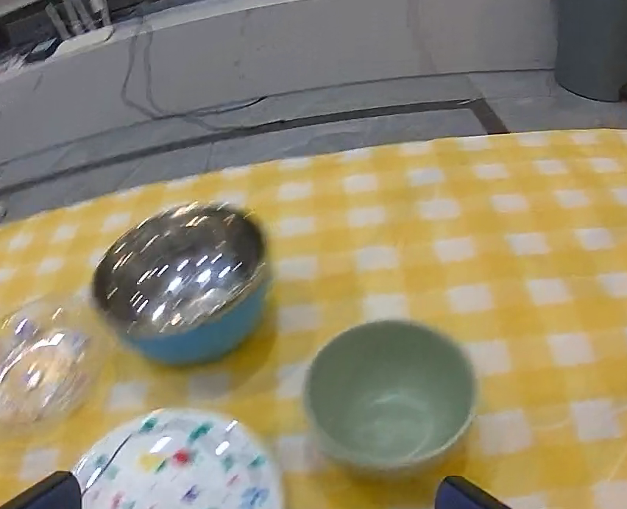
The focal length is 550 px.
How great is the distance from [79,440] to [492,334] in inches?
11.69

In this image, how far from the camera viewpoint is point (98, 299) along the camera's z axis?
0.349m

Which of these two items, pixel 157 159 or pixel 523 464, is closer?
pixel 523 464

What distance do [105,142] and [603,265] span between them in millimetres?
1568

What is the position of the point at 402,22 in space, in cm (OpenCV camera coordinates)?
(27.4, -70.0, 153.4)

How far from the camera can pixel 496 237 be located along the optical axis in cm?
43.9

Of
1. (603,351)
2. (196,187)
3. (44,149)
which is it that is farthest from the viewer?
(44,149)

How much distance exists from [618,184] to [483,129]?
92.1cm

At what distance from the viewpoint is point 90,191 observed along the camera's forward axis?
1.417m

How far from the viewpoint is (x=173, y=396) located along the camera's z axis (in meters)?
0.360

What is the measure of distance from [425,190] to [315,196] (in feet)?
0.337

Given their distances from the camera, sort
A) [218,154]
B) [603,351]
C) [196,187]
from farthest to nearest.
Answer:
[218,154], [196,187], [603,351]

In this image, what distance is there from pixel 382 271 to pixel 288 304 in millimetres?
78

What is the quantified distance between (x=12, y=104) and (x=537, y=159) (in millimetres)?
1649

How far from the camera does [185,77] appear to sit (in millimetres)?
1601

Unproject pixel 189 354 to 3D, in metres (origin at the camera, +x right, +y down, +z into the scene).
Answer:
(-0.080, 0.064, 0.346)

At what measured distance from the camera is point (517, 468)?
0.287 meters

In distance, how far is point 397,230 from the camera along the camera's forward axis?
1.515 ft

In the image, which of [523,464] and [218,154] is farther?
[218,154]

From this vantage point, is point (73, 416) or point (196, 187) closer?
point (73, 416)

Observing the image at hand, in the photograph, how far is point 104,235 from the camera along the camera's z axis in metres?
0.524

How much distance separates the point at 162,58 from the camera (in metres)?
1.554

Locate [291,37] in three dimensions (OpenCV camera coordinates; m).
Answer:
(-0.054, -0.649, 1.550)
